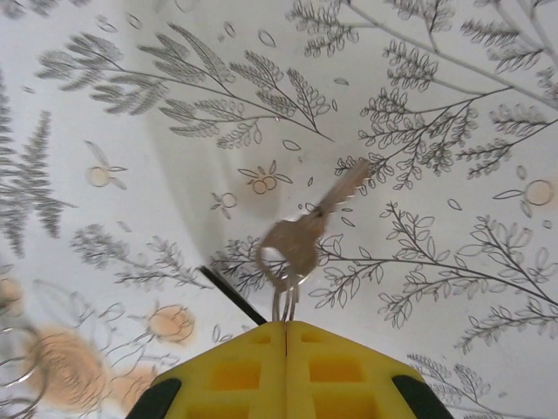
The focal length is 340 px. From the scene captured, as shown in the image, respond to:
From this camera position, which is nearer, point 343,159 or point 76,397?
point 343,159

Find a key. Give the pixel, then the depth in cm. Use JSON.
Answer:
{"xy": [303, 234], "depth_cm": 12.7}

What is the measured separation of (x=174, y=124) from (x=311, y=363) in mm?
95

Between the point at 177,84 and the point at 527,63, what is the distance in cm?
11.8

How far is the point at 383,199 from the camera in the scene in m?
0.12

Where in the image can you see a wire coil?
(10, 367)

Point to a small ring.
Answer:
(283, 295)

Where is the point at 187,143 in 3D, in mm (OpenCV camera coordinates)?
(-35, -24, 125)

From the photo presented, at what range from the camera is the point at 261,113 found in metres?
0.12

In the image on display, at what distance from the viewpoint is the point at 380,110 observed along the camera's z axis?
116 mm

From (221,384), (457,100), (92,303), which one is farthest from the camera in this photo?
(92,303)

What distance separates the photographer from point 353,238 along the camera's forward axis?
0.12 m

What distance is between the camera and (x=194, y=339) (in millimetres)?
140

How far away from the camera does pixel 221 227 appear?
0.13 meters

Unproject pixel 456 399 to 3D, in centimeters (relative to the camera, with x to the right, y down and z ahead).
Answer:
(6.9, 7.5, 13.3)

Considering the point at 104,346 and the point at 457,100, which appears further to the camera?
the point at 104,346

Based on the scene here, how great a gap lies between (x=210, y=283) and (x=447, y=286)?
9.0 centimetres

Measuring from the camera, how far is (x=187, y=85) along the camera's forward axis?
12.1 centimetres

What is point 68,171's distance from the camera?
132mm

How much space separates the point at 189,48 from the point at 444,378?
15.6 cm
